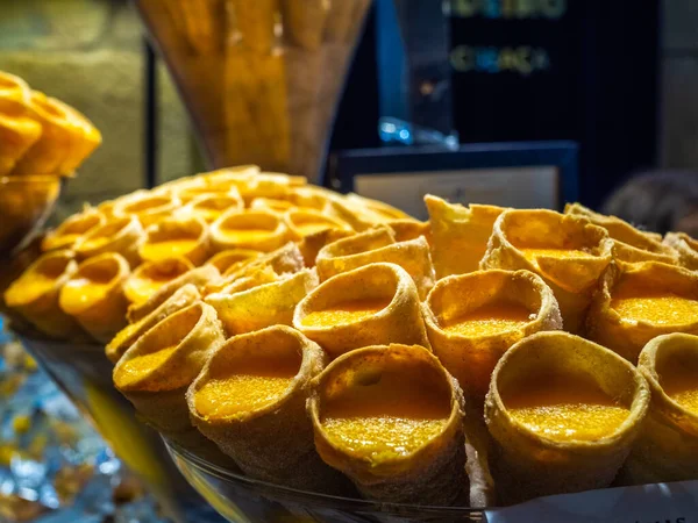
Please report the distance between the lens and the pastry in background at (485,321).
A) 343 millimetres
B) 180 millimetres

A

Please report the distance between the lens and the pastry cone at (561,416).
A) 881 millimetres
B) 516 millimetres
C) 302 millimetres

C

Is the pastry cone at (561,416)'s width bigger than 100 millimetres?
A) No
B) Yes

A

